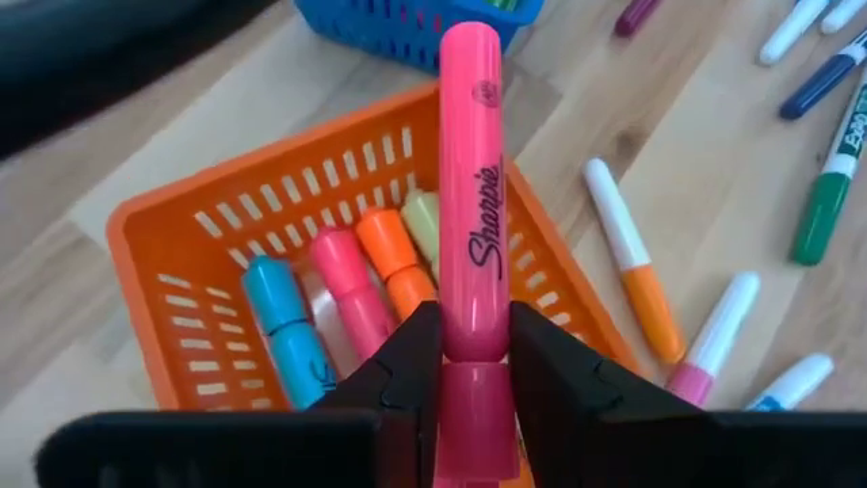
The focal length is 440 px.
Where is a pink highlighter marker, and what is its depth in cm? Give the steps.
Pixel: (472, 176)
Endpoints: (439, 254), (507, 254)
Size in pixels = 507 − 439 = 68 px
Real size ≈ 1.6 cm
Distance = focal length × real size ÷ size in pixels = 440 × 1.6 ÷ 68 = 10.4 cm
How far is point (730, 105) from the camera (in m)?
0.22
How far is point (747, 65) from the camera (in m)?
0.23
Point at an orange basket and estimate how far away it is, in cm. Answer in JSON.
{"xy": [176, 237], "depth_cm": 13.6}
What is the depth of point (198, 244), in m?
0.14
